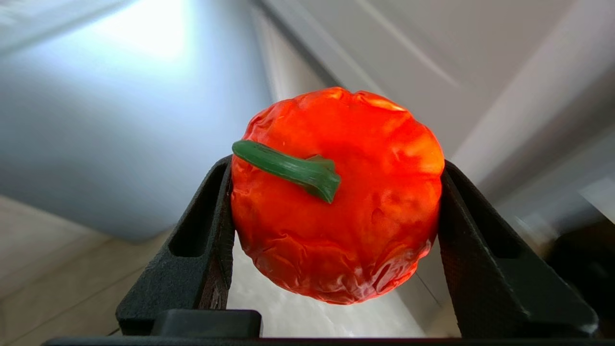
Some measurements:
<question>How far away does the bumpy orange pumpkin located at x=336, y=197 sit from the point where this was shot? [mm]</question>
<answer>86 millimetres</answer>
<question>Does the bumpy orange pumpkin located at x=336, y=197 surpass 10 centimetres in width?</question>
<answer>nope</answer>
